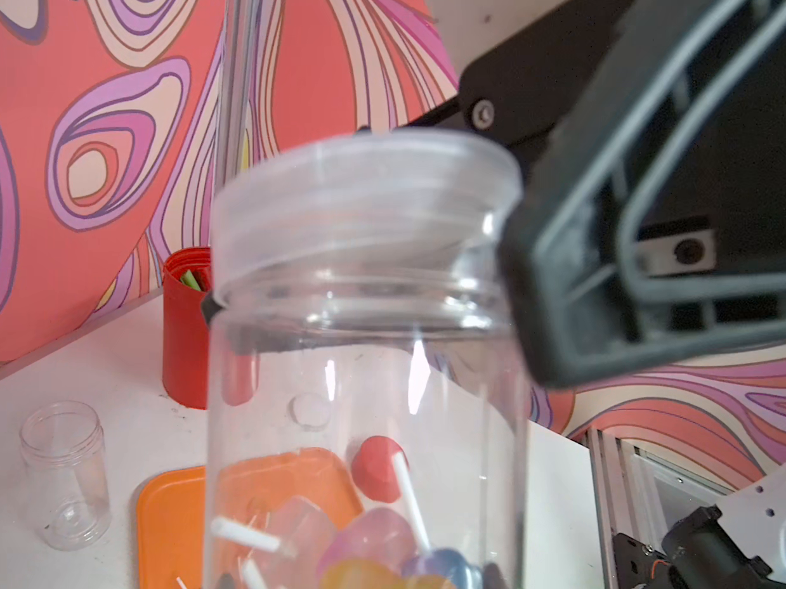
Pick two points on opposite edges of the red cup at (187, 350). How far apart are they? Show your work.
True span ≈ 17.8 cm
Edges: (187, 248), (187, 406)
Span in the image = 406 - 248 = 158 px
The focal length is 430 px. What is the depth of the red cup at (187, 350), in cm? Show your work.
Distance from the camera = focal length * true span / span in the image = 430 * 17.8 / 158 = 48.4 cm
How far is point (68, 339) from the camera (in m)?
0.584
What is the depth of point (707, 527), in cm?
38.1
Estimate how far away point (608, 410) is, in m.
0.684
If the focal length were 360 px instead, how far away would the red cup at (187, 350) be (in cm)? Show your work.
Distance from the camera = focal length * true span / span in the image = 360 * 17.8 / 158 = 40.6 cm
